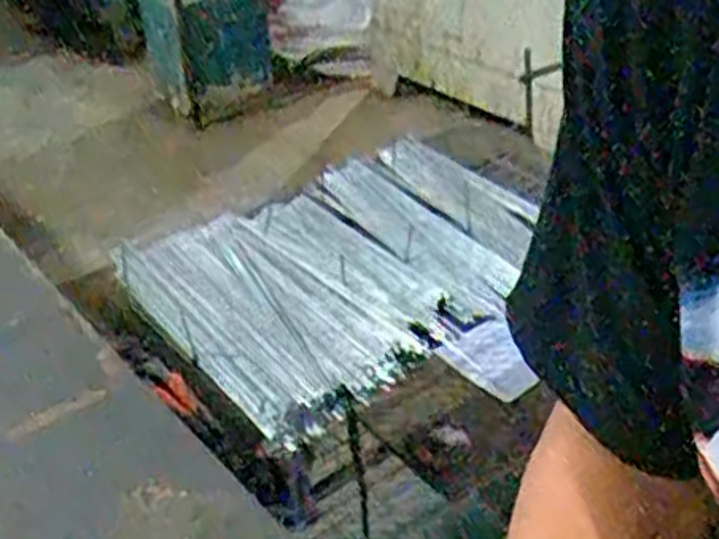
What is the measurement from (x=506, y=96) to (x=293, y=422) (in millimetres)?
1796

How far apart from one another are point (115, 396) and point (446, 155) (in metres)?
0.69

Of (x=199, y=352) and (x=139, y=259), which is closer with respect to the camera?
(x=199, y=352)

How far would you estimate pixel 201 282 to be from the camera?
1.07 m

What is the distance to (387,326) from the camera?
101.7 cm

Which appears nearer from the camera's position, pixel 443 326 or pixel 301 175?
pixel 443 326

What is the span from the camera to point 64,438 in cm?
72.6

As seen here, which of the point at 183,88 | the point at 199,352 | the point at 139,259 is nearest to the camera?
the point at 199,352

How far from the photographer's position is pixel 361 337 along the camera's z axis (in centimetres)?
100.1

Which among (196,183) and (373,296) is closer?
(373,296)

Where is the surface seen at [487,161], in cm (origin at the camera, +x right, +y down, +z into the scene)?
(17.5, -14.8, 131.3)

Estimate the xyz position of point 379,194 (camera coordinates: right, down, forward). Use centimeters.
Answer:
(2.6, -9.7, 124.2)

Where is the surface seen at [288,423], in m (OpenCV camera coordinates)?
(-0.067, 0.145, 0.899)

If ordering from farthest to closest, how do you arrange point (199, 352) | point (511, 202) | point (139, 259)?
point (511, 202) > point (139, 259) > point (199, 352)

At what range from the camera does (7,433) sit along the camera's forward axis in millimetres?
703

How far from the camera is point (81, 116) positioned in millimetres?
2847

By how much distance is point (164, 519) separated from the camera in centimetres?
64.1

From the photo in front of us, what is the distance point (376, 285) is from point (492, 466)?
42.0cm

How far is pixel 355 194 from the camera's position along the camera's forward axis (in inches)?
49.20

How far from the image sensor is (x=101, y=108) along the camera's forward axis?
9.073ft

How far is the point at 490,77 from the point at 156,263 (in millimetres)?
1622

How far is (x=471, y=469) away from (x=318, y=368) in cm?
47.3

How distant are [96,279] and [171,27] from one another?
5.640ft
